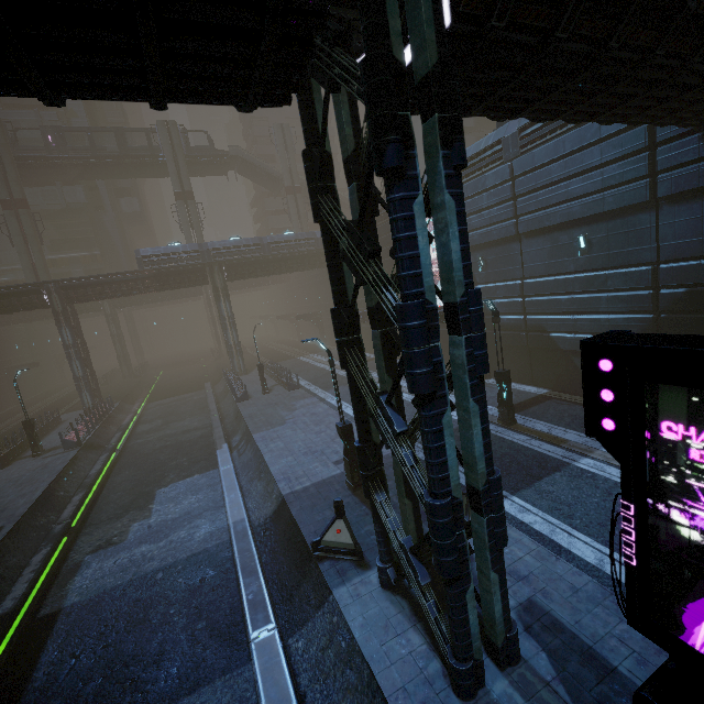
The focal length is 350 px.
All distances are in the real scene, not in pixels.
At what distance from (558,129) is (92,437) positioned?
111ft

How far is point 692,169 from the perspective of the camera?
11797 millimetres

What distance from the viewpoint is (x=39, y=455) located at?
893 inches

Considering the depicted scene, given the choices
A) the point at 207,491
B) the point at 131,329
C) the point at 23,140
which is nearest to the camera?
the point at 207,491

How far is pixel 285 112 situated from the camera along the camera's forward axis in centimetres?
6122

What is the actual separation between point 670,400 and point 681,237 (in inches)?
544

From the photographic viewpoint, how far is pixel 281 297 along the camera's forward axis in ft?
226

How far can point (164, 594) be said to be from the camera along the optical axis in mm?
10797

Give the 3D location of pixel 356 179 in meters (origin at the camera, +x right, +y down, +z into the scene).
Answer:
(0.10, -3.43, 7.02)

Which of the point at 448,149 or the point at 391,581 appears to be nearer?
the point at 448,149

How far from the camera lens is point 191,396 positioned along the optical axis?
123 ft

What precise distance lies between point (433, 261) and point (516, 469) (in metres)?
16.7

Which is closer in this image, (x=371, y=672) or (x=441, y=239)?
(x=441, y=239)

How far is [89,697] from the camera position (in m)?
8.10

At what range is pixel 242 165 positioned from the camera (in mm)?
48656

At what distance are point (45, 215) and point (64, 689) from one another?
59710mm

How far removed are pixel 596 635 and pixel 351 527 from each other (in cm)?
617

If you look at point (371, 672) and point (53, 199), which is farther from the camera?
point (53, 199)

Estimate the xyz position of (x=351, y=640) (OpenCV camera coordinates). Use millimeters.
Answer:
(-12, 6091, 7426)

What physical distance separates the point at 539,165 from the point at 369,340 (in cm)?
2349

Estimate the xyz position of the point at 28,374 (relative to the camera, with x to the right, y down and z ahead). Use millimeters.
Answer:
(-46792, 3257, 50844)

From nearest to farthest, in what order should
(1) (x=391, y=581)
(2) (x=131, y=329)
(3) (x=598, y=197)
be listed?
(1) (x=391, y=581) < (3) (x=598, y=197) < (2) (x=131, y=329)

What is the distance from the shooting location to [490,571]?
5.82 m
